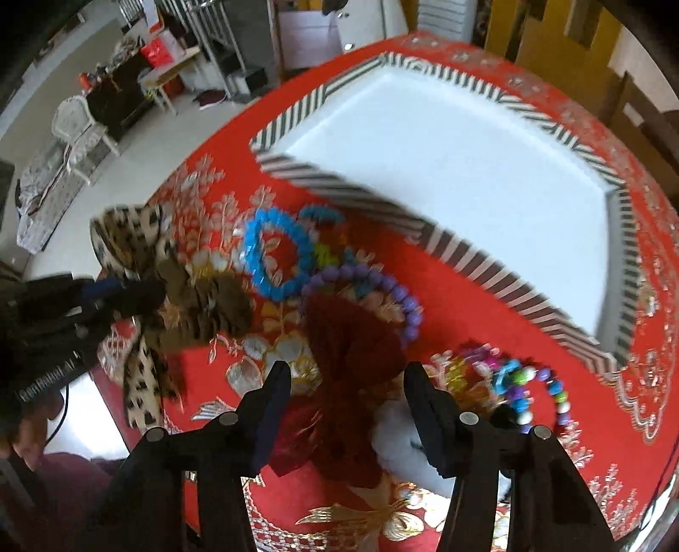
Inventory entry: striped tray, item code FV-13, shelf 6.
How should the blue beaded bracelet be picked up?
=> Grip a few of its beads gently and lift straight up so the band isn't overstretched.
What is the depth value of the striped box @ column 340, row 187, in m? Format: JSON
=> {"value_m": 0.155}
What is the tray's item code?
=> FV-13
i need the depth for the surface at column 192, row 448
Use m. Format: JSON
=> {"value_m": 0.060}
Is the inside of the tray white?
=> Yes, it's white.
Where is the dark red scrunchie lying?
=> It is on the red patterned tablecloth, next to the purple beaded bracelet.
